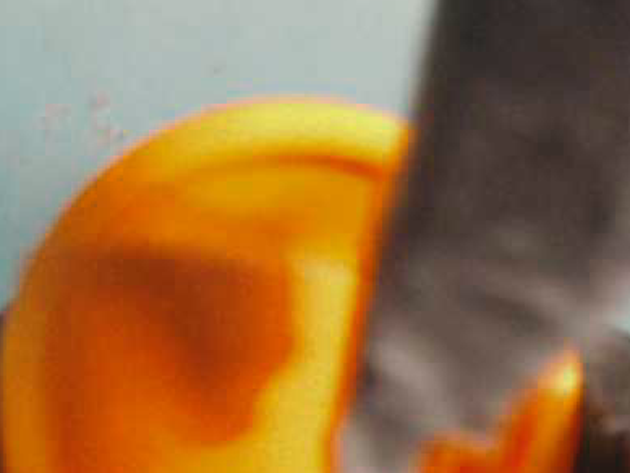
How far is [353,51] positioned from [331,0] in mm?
12

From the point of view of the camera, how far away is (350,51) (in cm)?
21.9

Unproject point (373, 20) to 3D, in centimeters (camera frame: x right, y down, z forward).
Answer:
(1.2, -4.6, 22.1)

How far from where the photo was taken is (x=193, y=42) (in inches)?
8.37

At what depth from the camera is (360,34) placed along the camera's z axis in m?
0.220

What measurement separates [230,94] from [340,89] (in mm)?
23

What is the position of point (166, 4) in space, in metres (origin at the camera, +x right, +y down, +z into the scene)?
(-0.031, -0.048, 0.213)

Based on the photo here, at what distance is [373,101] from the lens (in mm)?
219

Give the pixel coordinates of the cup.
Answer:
(274,358)

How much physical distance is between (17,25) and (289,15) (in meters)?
0.056

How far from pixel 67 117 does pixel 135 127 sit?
0.014 metres

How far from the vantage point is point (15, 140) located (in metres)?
0.204

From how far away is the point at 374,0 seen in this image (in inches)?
8.72

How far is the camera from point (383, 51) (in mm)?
220

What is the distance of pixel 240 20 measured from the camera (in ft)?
0.706
